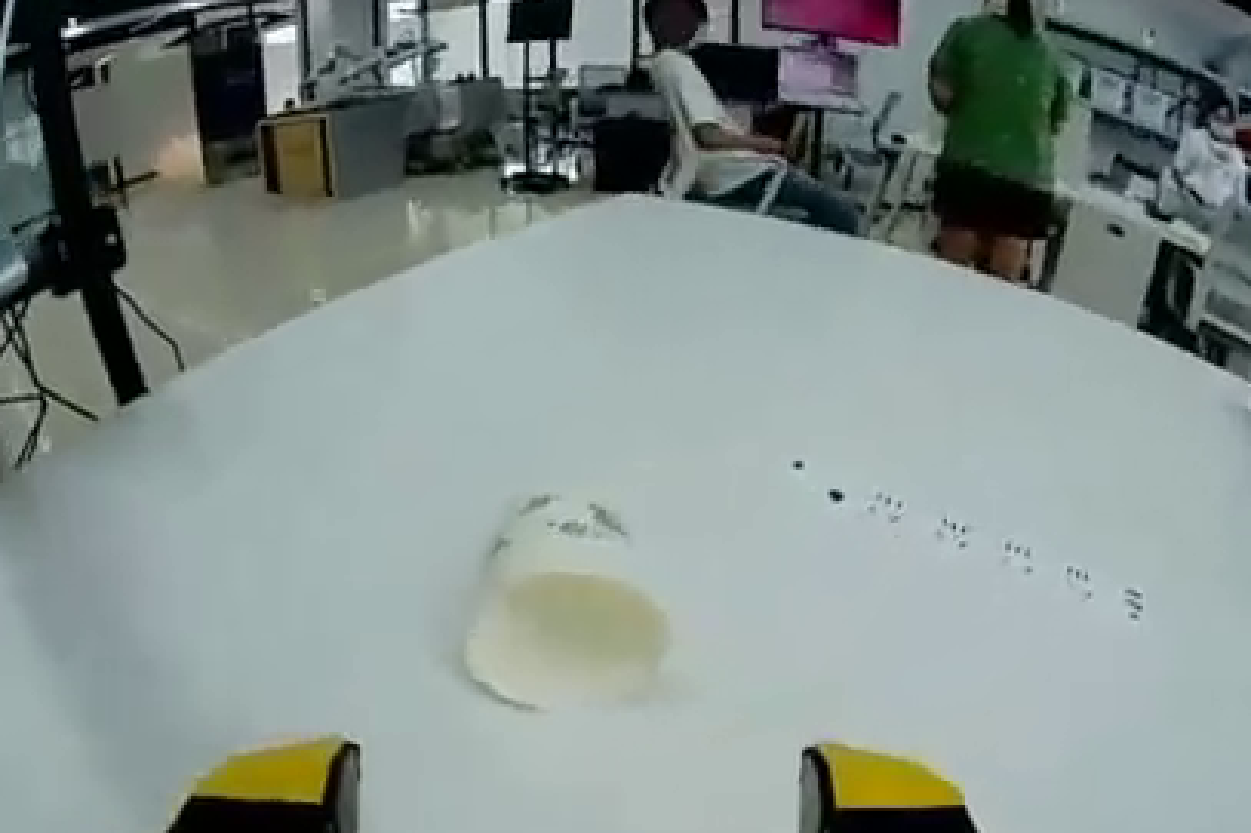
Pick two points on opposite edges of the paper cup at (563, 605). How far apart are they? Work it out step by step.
Actual size ≈ 7.0 cm
Edge pixels: (488, 585), (669, 633)
Apparent size = √((669 − 488)² + (633 − 585)²) = 187 px
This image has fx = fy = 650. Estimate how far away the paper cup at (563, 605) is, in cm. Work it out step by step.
Distance from the camera = focal length × actual size / apparent size = 650 × 7.0 / 187 = 24.3 cm
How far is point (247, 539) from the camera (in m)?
0.328
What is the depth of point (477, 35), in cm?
494.4
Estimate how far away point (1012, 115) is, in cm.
144.3
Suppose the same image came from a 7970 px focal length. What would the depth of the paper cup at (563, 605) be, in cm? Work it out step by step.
Distance from the camera = focal length × actual size / apparent size = 7970 × 7.0 / 187 = 298.3 cm
